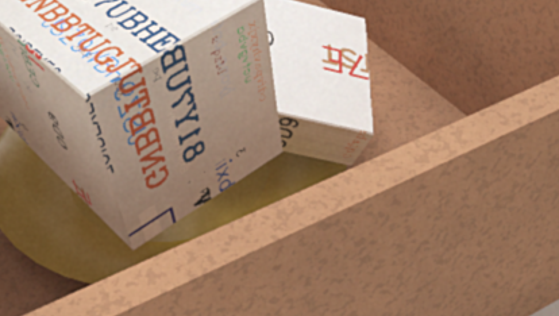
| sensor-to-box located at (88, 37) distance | 29.9 cm |
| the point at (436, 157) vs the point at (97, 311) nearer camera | the point at (97, 311) |
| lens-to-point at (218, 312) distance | 26.8 cm |
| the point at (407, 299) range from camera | 32.5 cm |
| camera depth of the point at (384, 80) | 51.6 cm |
